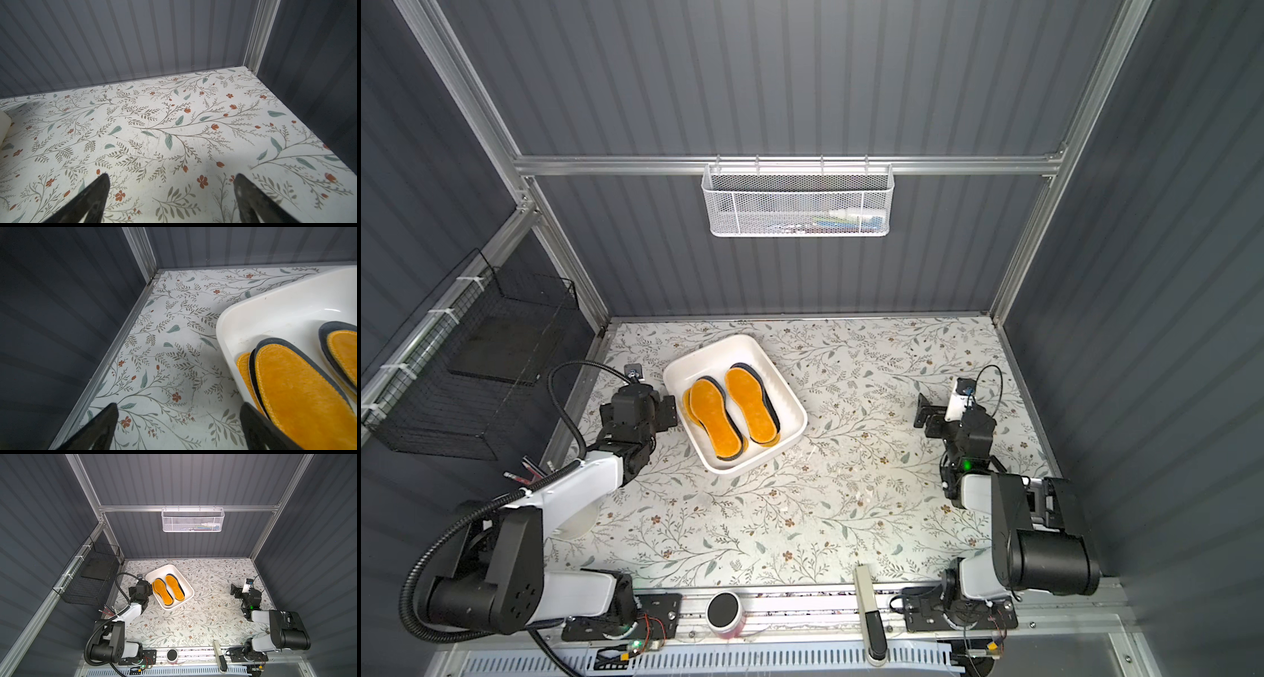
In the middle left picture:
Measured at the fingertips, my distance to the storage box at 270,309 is 0.209 metres.
